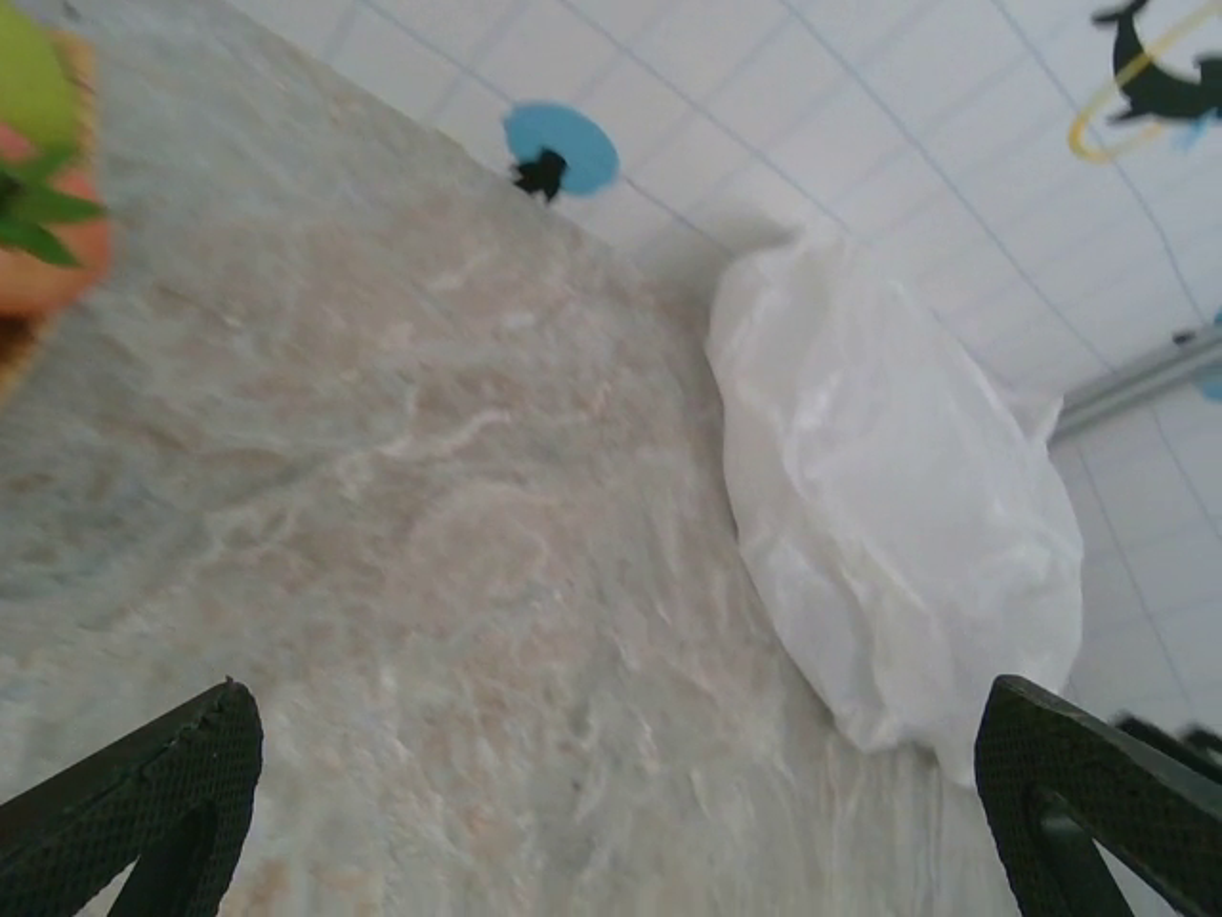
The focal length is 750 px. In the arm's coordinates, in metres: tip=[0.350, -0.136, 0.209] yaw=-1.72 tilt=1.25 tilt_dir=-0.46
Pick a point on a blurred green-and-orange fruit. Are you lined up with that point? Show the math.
Blurred green-and-orange fruit: at (42, 172)
Where the gripper would land if lowered straight down: (152, 887)
Offset right in the picture ≈ -0.101 m
Offset up in the picture ≈ 0.141 m
Picture right, in the arm's axes = (cos(yaw), sin(yaw)) = (cos(-1.72), sin(-1.72)) = (-0.149, -0.989)
Picture up, in the arm's axes = (-sin(yaw), cos(yaw)) = (0.989, -0.149)
Move = offset right × picture right + offset up × picture up = -0.101 × (-0.149, -0.989) + 0.141 × (0.989, -0.149) = (0.154, 0.079) m
New position = tip + move = (0.350, -0.136) + (0.154, 0.079) = (0.504, -0.057) m
Distance to move = √(0.154² + 0.079²) = 0.173 m
Lined up (within 0.02 m)? 0.173 ≥ 0.02, so no
